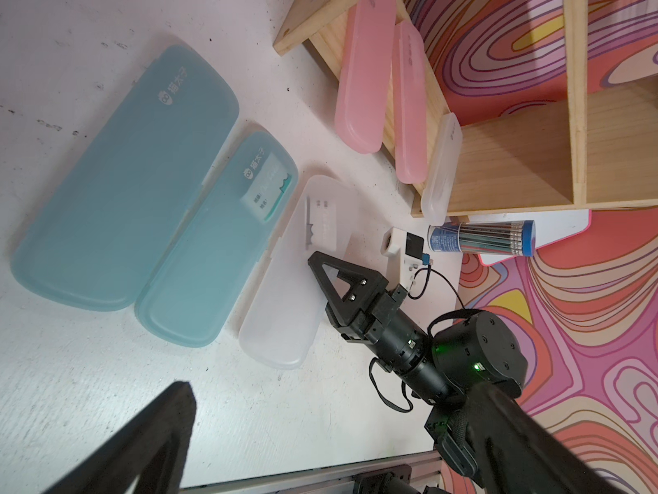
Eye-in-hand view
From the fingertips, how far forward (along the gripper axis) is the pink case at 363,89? Measured along the approach axis, the fingertips are short of the pink case at 363,89 by 30.5cm.
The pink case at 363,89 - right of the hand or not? Yes.
